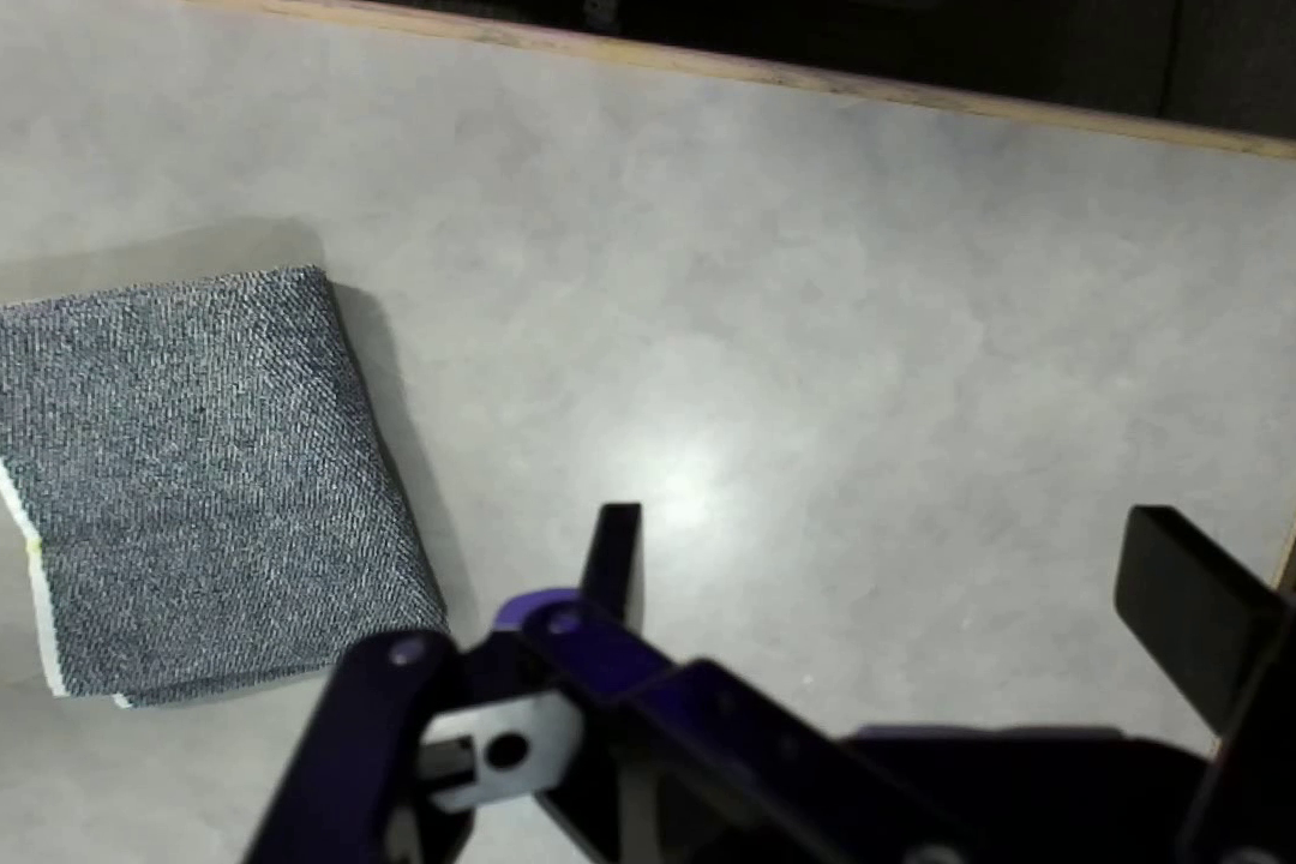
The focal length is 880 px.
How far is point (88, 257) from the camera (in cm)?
47.6
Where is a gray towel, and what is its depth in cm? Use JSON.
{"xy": [166, 415], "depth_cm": 47.6}
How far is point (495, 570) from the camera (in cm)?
57.6
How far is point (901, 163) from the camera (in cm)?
52.3
